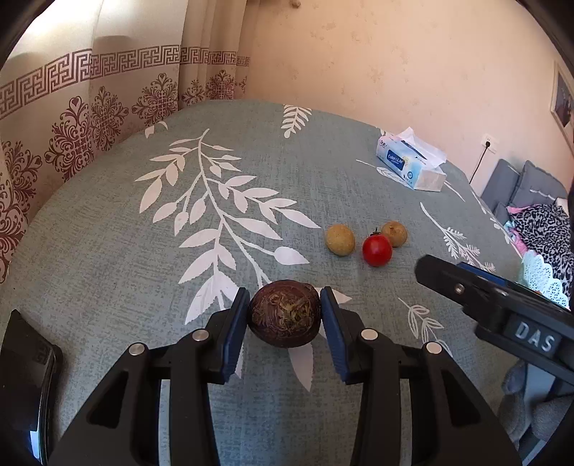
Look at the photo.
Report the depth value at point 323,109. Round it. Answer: Around 0.96 meters.
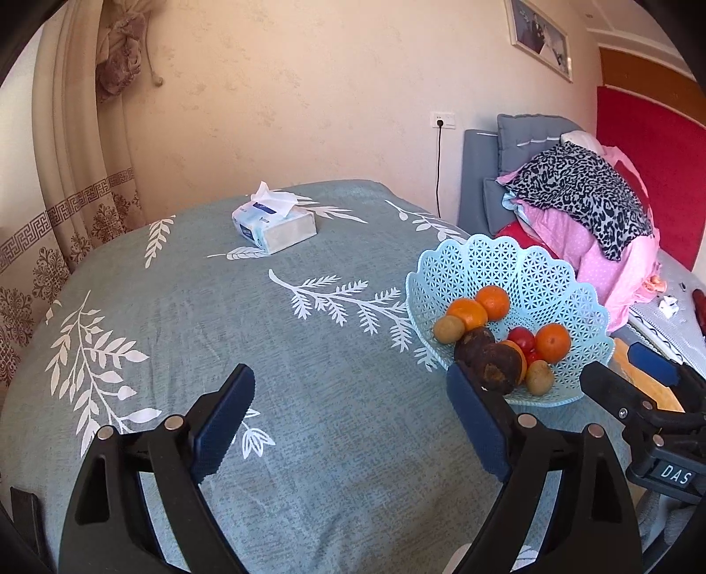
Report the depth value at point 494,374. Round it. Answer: Around 0.17 meters.
